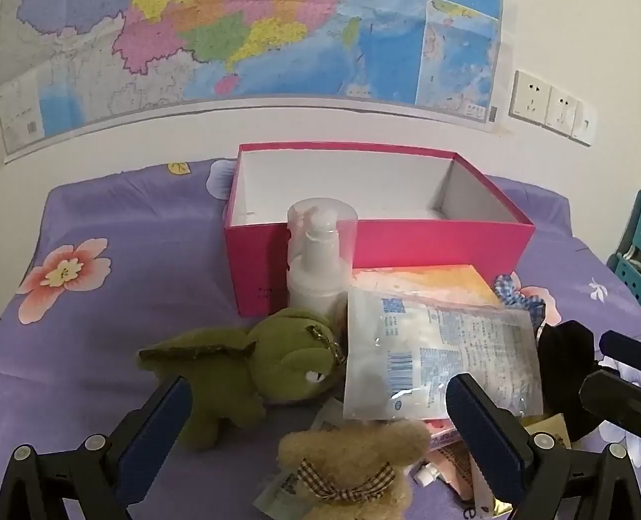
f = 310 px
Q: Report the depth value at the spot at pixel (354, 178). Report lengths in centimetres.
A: About 37.8 cm.
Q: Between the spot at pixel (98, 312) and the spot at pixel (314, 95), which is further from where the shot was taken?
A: The spot at pixel (314, 95).
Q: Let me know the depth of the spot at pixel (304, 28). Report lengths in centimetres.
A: About 33.3 cm.
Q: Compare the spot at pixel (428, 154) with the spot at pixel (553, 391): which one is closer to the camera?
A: The spot at pixel (553, 391).
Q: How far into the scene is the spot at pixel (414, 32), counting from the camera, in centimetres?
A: About 33.8 cm.
